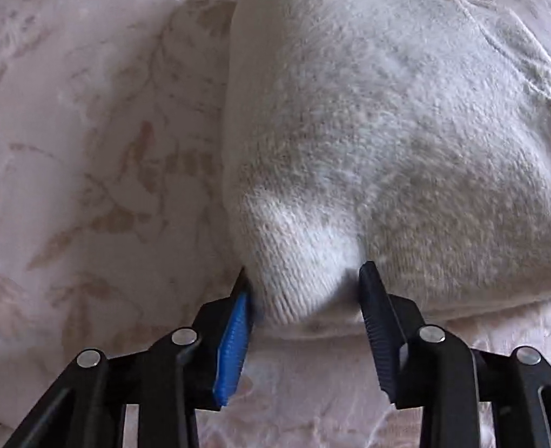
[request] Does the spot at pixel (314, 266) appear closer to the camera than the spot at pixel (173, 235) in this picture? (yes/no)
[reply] Yes
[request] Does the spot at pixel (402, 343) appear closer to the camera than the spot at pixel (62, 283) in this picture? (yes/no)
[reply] Yes
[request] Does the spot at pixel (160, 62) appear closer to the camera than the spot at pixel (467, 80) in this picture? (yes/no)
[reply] No
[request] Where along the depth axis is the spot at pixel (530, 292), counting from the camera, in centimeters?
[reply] Around 12.8cm
